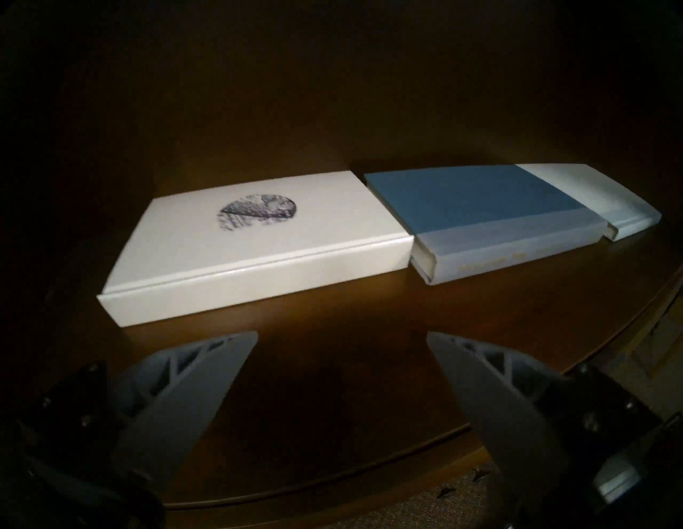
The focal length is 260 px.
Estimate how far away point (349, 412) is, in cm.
13.5
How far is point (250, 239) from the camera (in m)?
0.199
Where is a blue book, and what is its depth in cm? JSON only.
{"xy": [475, 219], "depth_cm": 22.5}
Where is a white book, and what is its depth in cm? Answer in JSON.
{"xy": [240, 243], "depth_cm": 19.6}
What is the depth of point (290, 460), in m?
0.117
